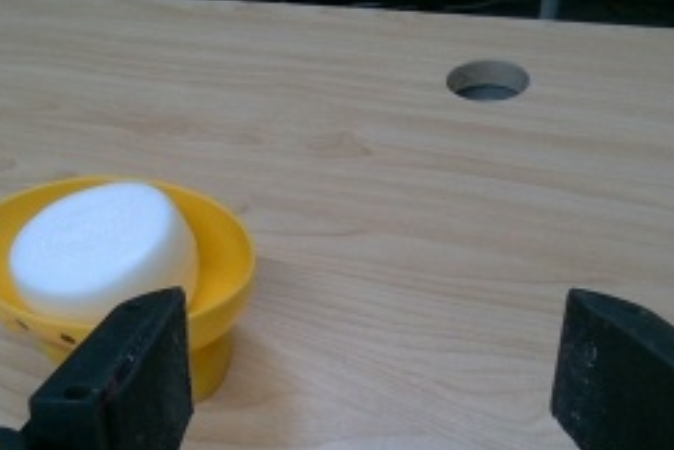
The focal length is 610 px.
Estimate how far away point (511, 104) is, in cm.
35.3
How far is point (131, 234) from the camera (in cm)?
21.5
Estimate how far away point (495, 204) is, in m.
0.298
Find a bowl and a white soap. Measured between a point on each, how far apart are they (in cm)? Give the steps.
Bowl: pixel (220, 259), depth ≈ 23.0 cm
White soap: pixel (106, 248), depth ≈ 21.3 cm
Offset in the image plane ≈ 3.7 cm
Depth offset = 23.0 - 21.3 = 1.7 cm
Total distance = √(offset in the image plane² + depth offset²) = √(3.7² + 1.7²) = 4.1 cm
